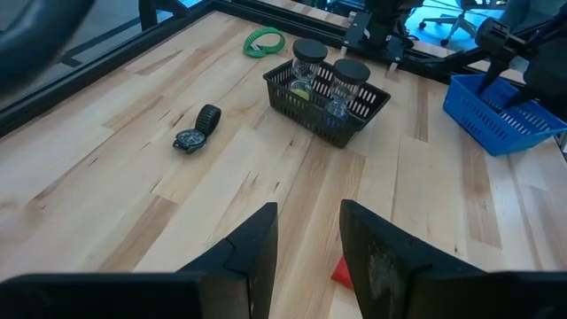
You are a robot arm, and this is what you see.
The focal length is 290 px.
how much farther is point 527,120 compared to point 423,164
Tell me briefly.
By about 0.070 m.
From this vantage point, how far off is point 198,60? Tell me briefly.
About 0.495 m from the camera.
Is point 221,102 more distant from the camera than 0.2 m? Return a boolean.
true
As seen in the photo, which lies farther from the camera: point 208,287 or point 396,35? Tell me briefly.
Point 396,35, I'd say.
